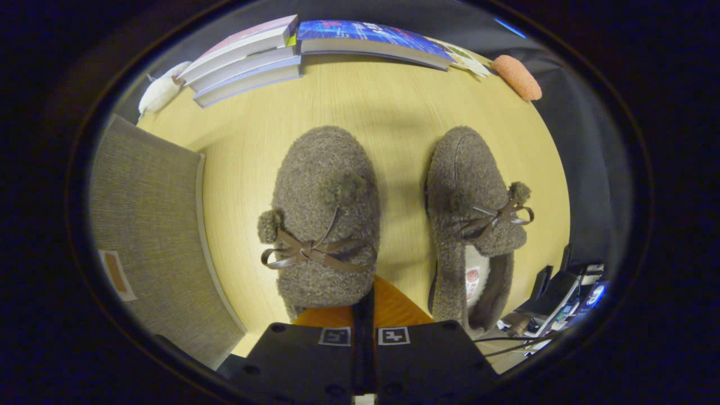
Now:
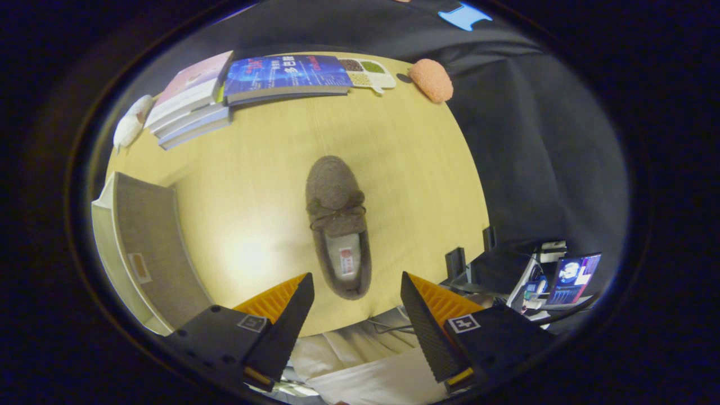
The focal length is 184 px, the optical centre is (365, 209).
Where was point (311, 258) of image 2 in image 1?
[414, 279]
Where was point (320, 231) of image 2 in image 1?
[465, 242]
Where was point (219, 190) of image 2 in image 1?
[276, 160]
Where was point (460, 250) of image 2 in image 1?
[549, 268]
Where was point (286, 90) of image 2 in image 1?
[381, 48]
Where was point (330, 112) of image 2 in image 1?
[436, 84]
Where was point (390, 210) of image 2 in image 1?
hidden
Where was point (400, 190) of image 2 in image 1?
hidden
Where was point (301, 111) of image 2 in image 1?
[401, 76]
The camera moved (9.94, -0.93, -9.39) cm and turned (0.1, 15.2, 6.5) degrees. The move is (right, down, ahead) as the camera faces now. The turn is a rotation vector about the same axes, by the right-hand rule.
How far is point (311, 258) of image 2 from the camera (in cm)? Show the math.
In image 1: (414, 279)
Lens distortion: too large to triangulate
Depth by eye: about 28.0 cm
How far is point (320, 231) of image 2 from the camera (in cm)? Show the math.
In image 1: (465, 242)
Lens distortion: too large to triangulate
Depth by eye: about 22.4 cm
